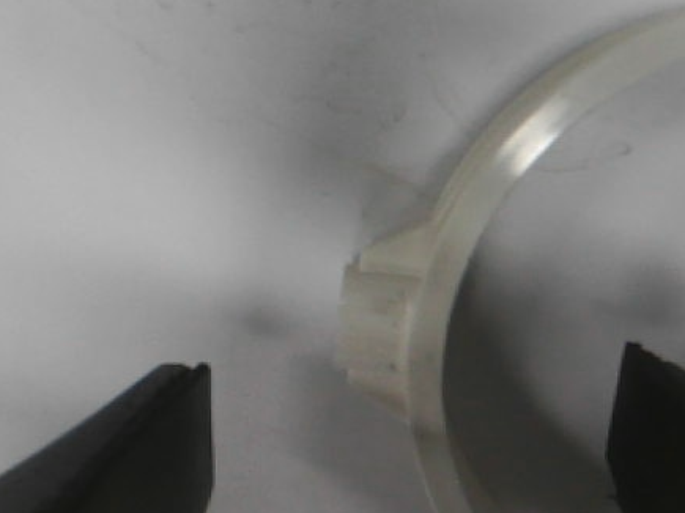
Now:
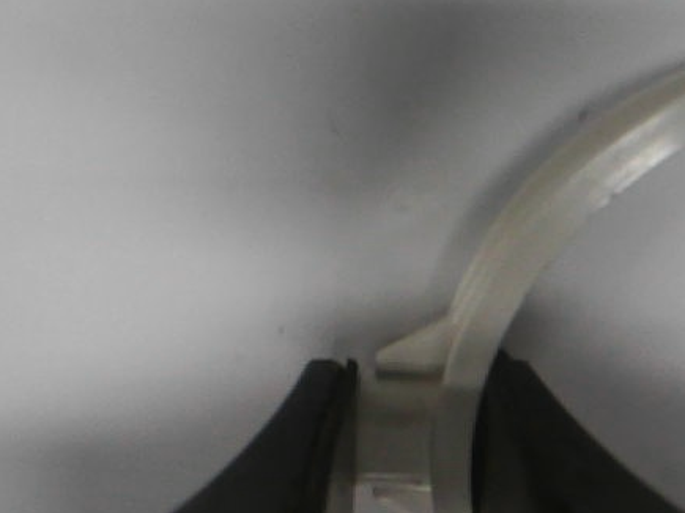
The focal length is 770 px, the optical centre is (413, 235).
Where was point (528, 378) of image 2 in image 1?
on the gripper
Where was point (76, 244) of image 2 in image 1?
out of view
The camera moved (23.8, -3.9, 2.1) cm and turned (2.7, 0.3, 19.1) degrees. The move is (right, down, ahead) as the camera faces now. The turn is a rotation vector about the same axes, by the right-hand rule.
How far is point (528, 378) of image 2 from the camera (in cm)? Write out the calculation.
Match in image 1: it moves with the camera, so can't triangulate
Estimated depth ≈ 11.6 cm
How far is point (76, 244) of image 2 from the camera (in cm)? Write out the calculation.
Match in image 1: out of view, so can't triangulate
Estimated depth ≈ 13.1 cm
